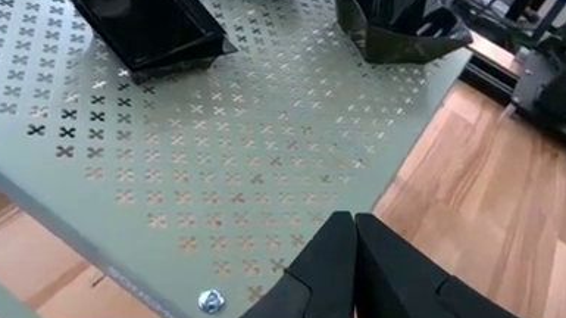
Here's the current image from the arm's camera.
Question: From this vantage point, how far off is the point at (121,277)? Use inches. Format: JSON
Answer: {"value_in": 6.7}

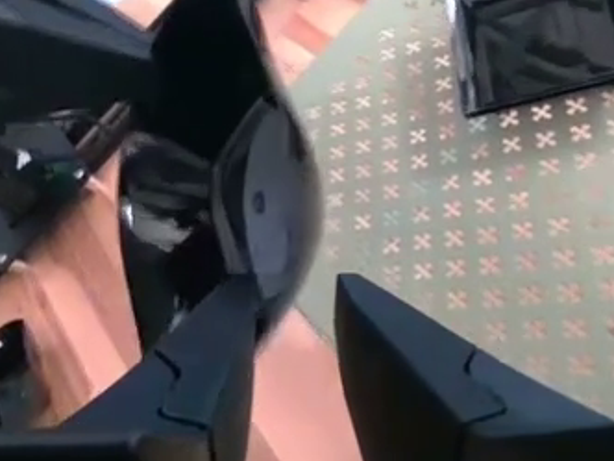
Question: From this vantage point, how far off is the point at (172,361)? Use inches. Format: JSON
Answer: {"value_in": 2.8}

